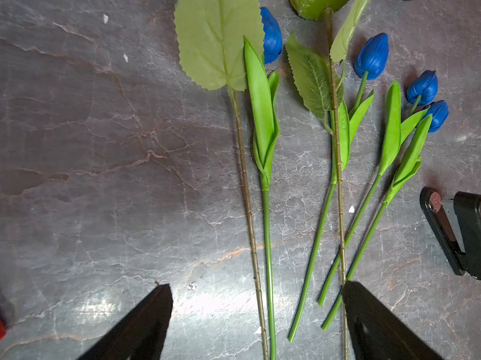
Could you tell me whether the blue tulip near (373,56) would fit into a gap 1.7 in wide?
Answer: yes
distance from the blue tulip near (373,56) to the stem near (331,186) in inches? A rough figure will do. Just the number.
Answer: 6
